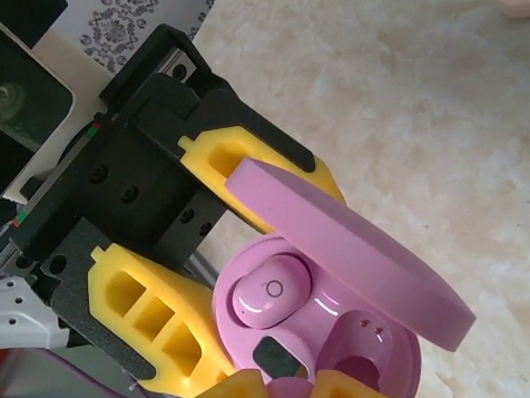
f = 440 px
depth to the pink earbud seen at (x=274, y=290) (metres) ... 0.106
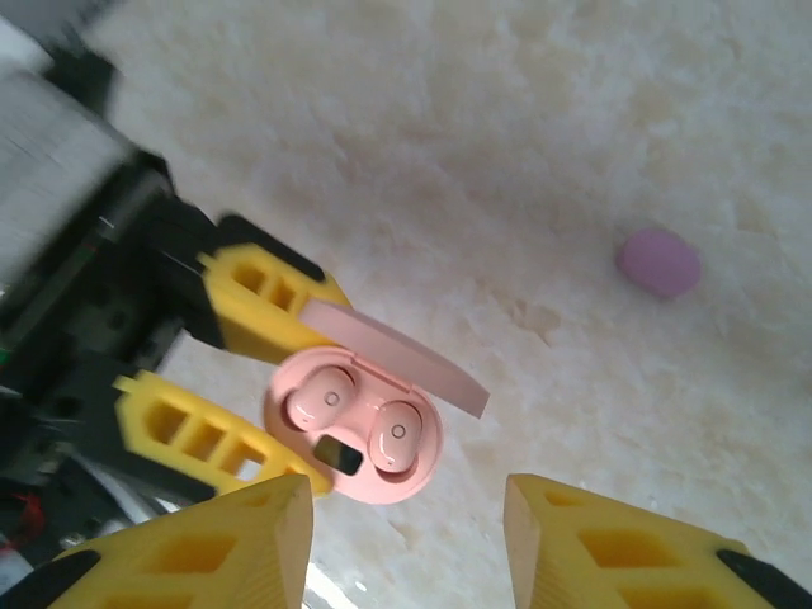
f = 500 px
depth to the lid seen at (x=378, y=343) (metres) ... 0.131
